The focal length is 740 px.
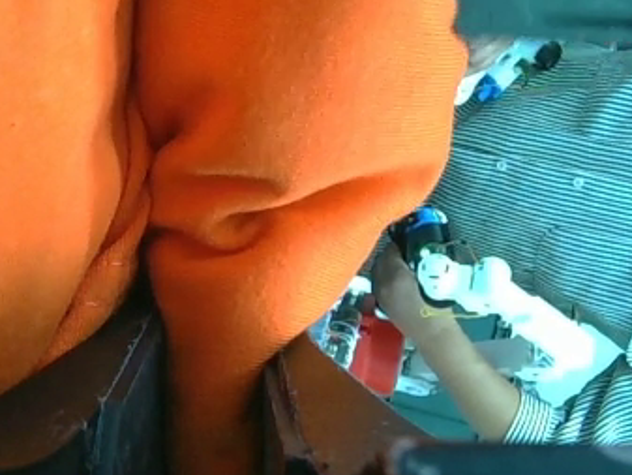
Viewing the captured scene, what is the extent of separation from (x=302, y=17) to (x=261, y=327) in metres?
0.045

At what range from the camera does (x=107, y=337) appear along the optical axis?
0.108 meters

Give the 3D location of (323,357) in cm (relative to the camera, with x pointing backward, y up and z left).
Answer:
(-10.4, -1.7, -0.1)

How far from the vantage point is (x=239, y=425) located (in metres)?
0.116

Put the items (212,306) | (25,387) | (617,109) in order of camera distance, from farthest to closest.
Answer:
(617,109) > (212,306) > (25,387)

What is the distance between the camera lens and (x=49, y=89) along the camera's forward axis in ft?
0.324

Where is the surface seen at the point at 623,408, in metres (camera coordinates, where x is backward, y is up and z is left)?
(-0.942, -0.207, -0.372)

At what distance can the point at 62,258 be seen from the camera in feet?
0.347

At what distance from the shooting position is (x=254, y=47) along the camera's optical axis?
105mm

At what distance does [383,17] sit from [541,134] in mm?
893

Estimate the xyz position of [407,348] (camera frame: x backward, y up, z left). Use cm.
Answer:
(-112.2, -16.4, -13.4)

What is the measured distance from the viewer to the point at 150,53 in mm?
113

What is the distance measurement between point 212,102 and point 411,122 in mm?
30

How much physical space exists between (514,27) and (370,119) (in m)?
0.034

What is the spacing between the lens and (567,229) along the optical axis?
0.937 meters

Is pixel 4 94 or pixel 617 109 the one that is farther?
pixel 617 109

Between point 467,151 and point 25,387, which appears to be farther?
point 467,151

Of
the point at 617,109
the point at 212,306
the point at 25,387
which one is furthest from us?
the point at 617,109

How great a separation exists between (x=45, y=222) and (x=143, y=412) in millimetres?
30

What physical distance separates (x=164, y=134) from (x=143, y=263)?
0.90 inches

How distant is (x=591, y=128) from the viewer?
929 mm

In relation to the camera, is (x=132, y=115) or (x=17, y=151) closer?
(x=17, y=151)

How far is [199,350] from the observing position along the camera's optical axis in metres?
0.112
